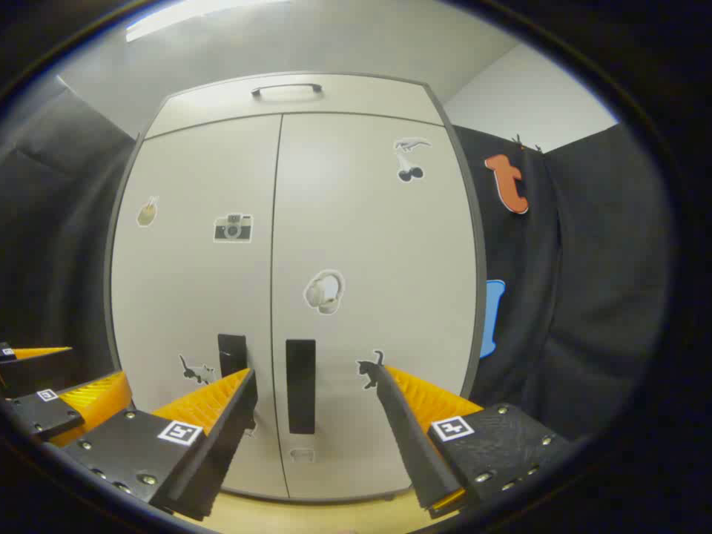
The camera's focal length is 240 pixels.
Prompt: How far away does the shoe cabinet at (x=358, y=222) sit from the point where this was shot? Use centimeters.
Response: 22.3 centimeters.

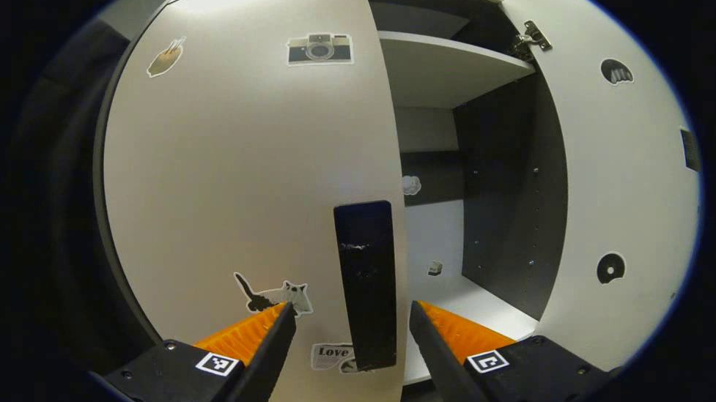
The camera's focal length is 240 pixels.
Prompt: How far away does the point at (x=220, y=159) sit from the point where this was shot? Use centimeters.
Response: 13.3 centimeters.

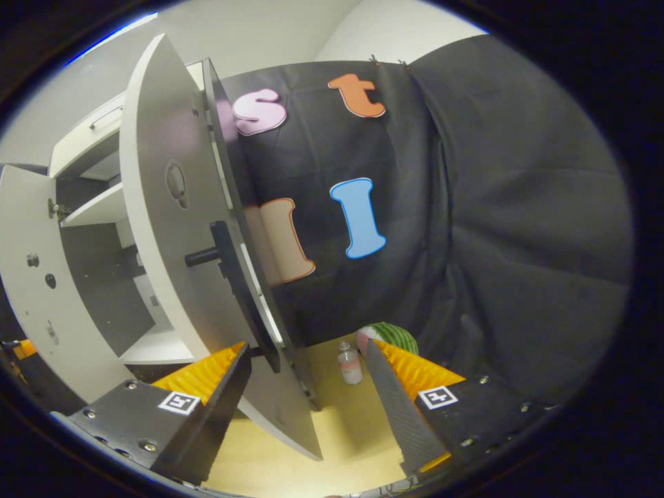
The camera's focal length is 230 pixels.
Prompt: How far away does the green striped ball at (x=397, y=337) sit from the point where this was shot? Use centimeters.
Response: 52.7 centimeters.

